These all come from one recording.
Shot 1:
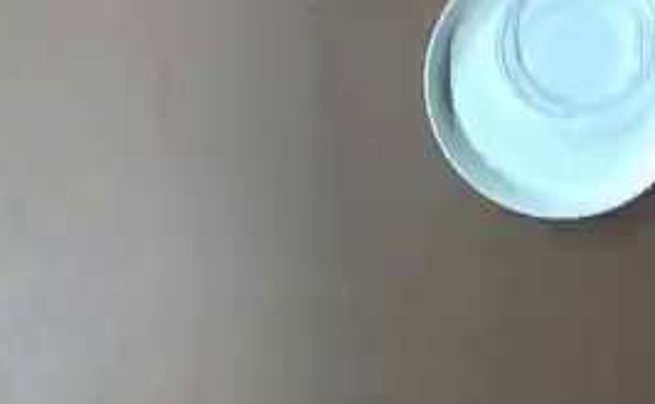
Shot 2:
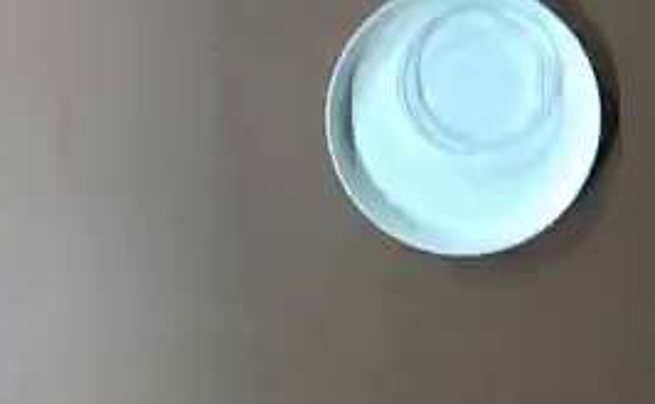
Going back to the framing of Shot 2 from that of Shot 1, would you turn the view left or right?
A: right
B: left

A

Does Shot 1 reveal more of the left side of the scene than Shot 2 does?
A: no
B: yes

B

